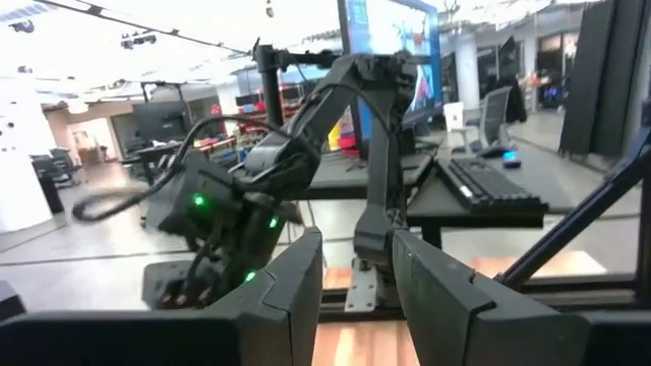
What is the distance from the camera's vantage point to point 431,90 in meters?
1.121

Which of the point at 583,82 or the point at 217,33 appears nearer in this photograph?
the point at 583,82

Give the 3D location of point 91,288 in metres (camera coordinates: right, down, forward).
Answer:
(-2.007, 0.864, 2.753)

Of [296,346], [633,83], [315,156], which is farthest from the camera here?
[633,83]

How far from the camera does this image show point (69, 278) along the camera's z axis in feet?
9.952

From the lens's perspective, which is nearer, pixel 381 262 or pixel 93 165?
pixel 381 262

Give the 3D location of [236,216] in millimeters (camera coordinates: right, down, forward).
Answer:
(-92, 30, 331)

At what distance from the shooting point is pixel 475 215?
70.5 cm

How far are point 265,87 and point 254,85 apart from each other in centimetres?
444.5

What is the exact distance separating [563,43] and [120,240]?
629.0 cm

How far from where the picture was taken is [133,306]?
2.366 meters

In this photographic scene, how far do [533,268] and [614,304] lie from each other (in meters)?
0.124

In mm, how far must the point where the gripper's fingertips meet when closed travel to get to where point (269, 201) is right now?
249

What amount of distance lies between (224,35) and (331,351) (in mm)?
5359

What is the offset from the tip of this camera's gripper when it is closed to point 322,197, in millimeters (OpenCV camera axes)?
(-25, 12, 782)

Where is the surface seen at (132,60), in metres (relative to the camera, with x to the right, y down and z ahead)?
(-3.021, -1.941, 5.035)

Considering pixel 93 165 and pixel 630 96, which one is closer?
pixel 630 96

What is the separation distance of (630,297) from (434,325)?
1.932 ft

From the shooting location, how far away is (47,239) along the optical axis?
4281mm

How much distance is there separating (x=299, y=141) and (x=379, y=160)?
6.35 inches

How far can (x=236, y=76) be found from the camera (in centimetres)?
516.2

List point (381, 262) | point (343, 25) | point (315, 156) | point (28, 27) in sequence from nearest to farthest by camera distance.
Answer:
point (315, 156) < point (381, 262) < point (343, 25) < point (28, 27)

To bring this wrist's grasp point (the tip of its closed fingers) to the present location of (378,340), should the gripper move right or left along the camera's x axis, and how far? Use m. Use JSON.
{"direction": "right", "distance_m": 0.067}

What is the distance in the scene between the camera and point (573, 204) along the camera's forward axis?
2.135ft

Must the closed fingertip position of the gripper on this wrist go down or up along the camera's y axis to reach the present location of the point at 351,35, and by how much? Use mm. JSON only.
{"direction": "up", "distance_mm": 345}

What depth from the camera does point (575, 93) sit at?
3625 mm

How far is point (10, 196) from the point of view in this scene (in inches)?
171.47
